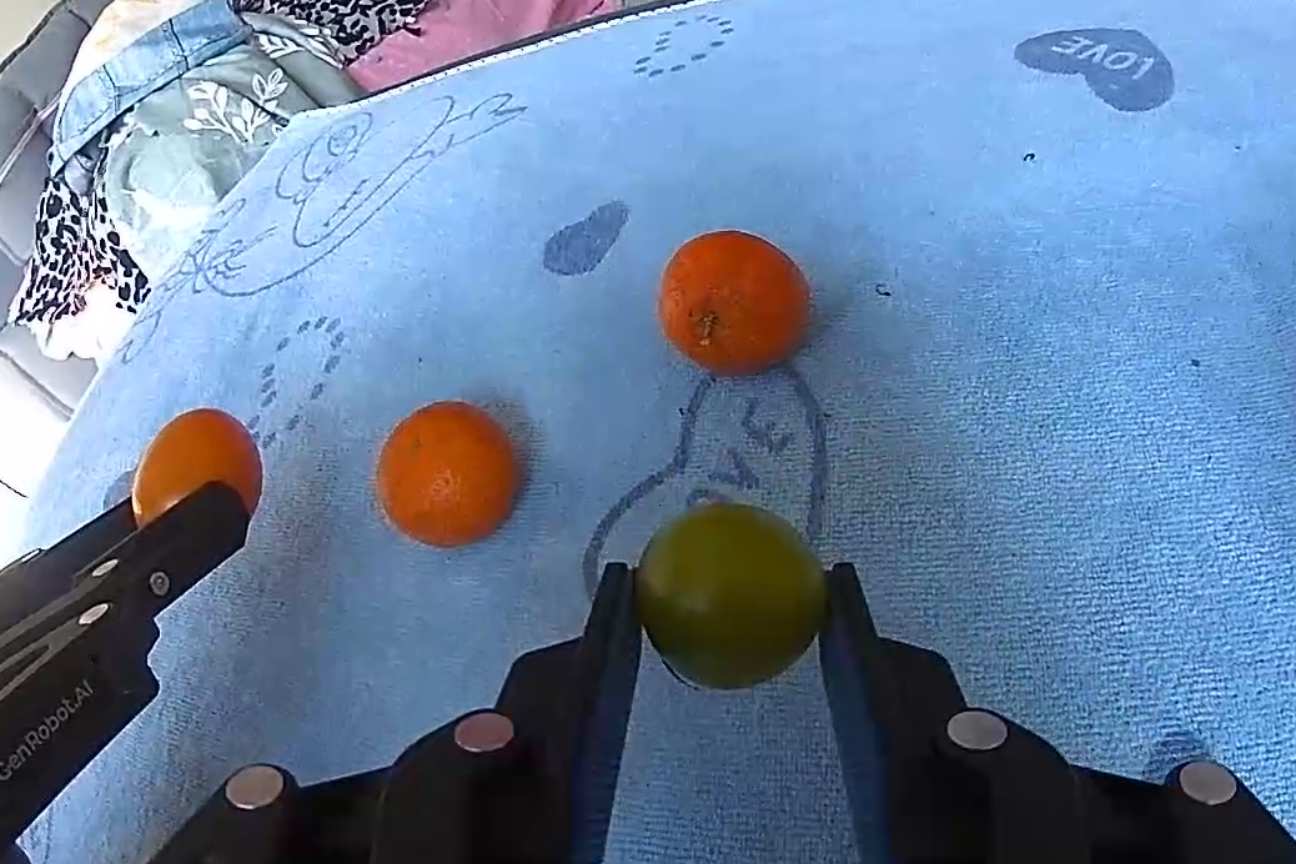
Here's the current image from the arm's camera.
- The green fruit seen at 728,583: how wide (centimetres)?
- 3 cm.
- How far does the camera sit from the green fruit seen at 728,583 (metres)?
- 0.11 m.
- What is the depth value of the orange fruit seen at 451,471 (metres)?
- 0.18 m.
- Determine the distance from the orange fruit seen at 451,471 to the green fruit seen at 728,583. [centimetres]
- 10 cm.
